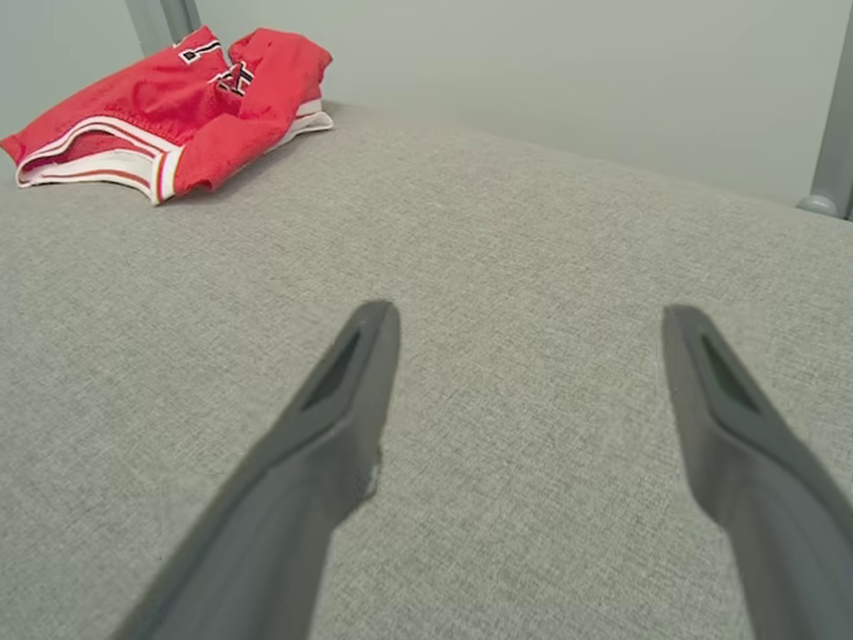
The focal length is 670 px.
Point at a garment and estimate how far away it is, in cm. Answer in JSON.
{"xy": [163, 115], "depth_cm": 47.8}
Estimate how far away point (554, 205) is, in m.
0.382
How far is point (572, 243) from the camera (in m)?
0.342
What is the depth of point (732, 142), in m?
0.678
